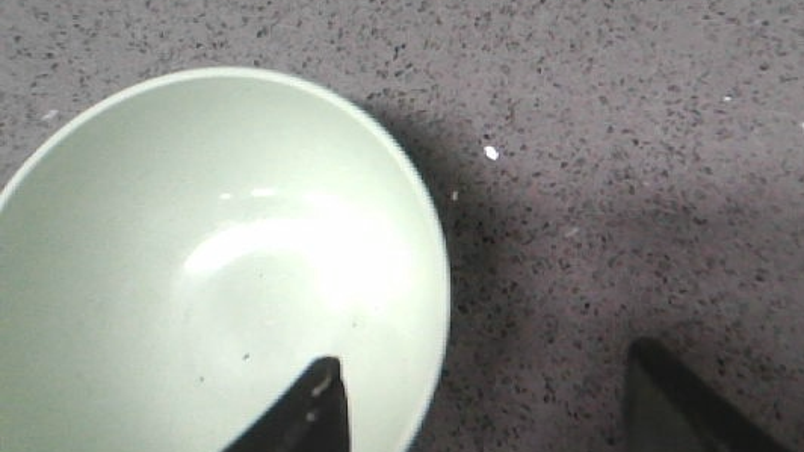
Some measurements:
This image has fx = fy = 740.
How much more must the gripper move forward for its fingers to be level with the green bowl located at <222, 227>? 5.3in
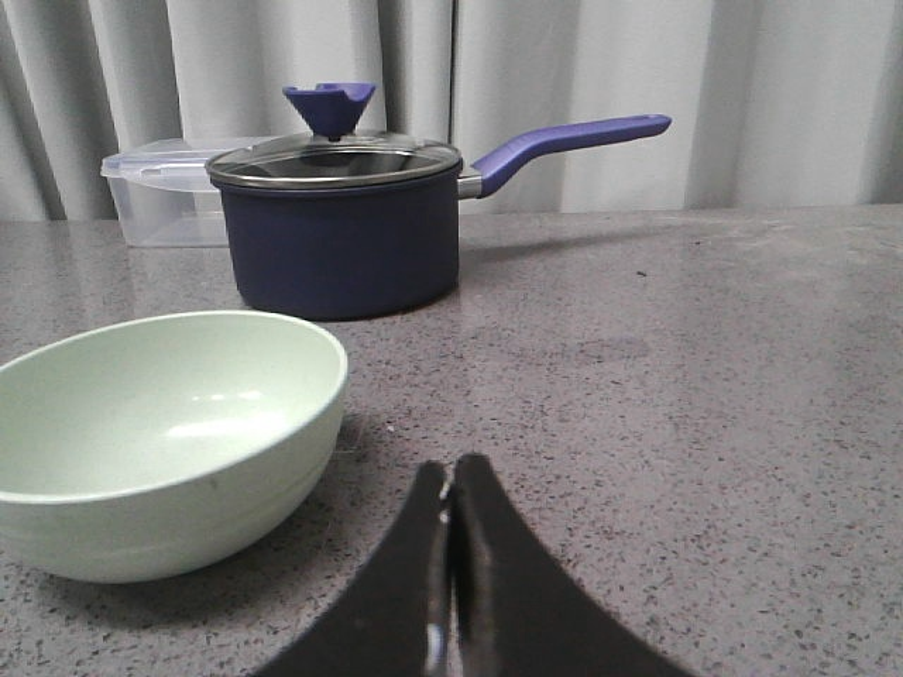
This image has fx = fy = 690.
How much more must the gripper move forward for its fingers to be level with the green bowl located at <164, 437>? 6.4in
